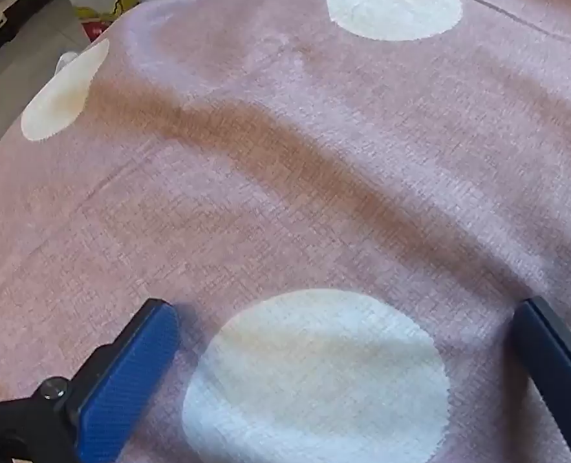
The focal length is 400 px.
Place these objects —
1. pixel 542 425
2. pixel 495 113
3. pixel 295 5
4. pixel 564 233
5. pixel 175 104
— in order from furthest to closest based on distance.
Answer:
1. pixel 295 5
2. pixel 175 104
3. pixel 495 113
4. pixel 564 233
5. pixel 542 425

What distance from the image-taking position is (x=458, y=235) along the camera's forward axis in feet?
0.349

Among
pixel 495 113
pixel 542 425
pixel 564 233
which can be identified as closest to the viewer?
pixel 542 425

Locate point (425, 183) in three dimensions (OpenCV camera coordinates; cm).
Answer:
(4.3, -1.4, 11.5)

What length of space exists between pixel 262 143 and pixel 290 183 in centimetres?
1.9

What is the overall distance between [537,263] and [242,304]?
0.086 metres

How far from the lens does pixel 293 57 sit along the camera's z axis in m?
0.152

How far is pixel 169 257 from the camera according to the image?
0.396ft

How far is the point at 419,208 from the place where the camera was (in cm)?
11.2

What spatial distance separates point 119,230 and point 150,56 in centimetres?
8.8

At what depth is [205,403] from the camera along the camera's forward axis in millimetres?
97

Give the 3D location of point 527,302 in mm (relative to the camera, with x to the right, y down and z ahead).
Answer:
(61, 20, 88)

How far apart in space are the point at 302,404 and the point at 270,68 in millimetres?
123

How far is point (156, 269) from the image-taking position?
12.0cm

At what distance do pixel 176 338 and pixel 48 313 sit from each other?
52 mm

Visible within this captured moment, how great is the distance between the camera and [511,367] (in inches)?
3.45

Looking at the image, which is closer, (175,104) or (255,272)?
(255,272)

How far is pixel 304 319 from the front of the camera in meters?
0.105

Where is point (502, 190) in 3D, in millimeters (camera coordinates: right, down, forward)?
(67, -12, 110)

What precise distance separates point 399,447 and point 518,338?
42 millimetres

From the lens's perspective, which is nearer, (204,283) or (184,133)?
(204,283)

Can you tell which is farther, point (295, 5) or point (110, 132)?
point (295, 5)

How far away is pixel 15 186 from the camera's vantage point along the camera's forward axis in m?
0.155
